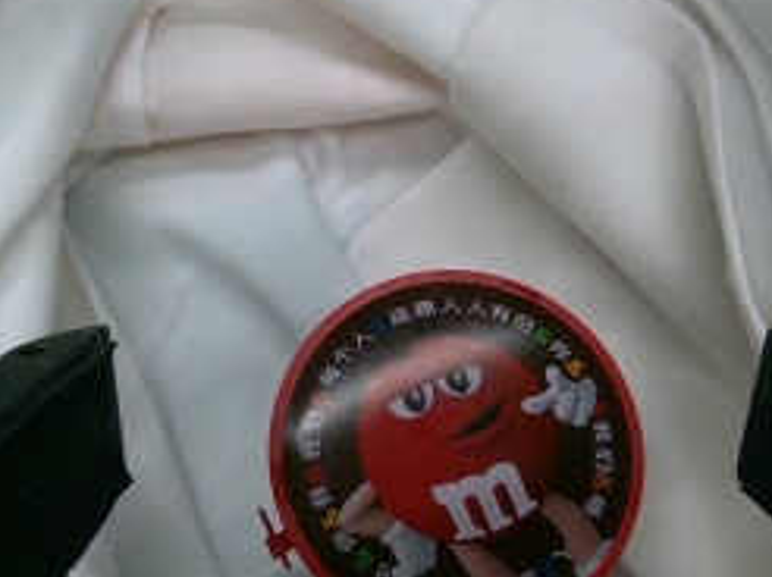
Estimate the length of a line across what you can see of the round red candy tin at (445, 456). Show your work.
Real span: about 6.3 cm
Edges: (270, 444), (642, 471)
Apparent span = sqrt((642 - 270)^2 + (471 - 444)^2) = 373 px
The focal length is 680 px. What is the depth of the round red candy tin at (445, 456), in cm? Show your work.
Depth = focal length * real span / apparent span = 680 * 6.3 / 373 = 11.5 cm
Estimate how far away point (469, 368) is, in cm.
11.7
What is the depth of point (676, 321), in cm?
18.2
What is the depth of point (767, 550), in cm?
15.4
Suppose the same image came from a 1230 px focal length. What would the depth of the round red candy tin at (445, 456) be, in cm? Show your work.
Depth = focal length * real span / apparent span = 1230 * 6.3 / 373 = 20.8 cm
